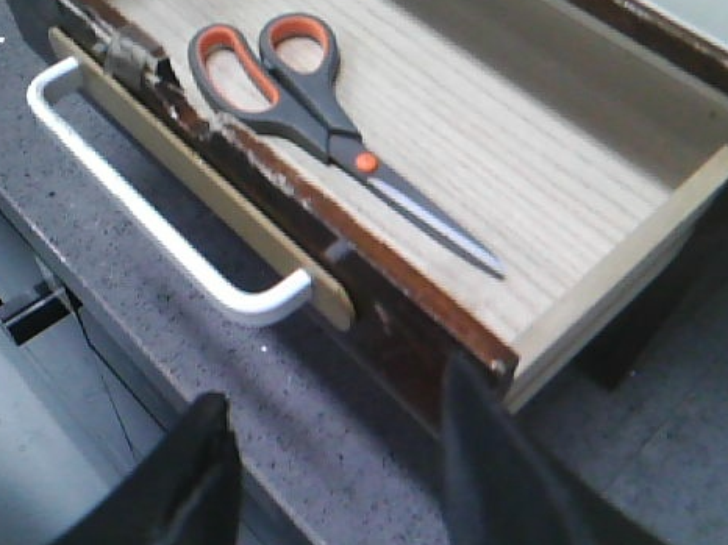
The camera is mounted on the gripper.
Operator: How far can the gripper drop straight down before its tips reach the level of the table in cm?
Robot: 27 centimeters
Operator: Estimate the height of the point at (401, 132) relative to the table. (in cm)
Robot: 12 centimeters
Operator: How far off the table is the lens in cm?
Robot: 38 centimeters
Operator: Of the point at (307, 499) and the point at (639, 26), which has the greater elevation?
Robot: The point at (639, 26)
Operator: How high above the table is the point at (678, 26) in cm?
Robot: 21 centimeters
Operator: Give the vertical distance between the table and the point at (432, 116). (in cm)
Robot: 12 centimeters
